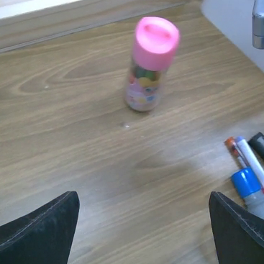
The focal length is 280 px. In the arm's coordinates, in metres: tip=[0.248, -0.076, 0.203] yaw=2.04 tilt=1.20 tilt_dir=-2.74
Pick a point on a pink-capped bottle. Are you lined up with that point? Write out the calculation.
Pink-capped bottle: at (153, 72)
Where the gripper would land, going straight down: (121, 229)
Error right in the image ≈ 0.021 m
Error up in the image ≈ 0.148 m
Image right, in the arm's axes = (cos(yaw), sin(yaw)) = (cos(2.04), sin(2.04)) = (-0.452, 0.892)
Image up, in the arm's axes = (-sin(yaw), cos(yaw)) = (-0.892, -0.452)
Move = error right × image right + error up × image up = 0.021 × (-0.452, 0.892) + 0.148 × (-0.892, -0.452) = (-0.142, -0.048) m
Goal = tip + move = (0.248, -0.076) + (-0.142, -0.048) = (0.106, -0.124) m
Distance to move = √((-0.142)² + (-0.048)²) = 0.150 m
Lined up (within 0.02 m)? 0.150 ≥ 0.02, so no
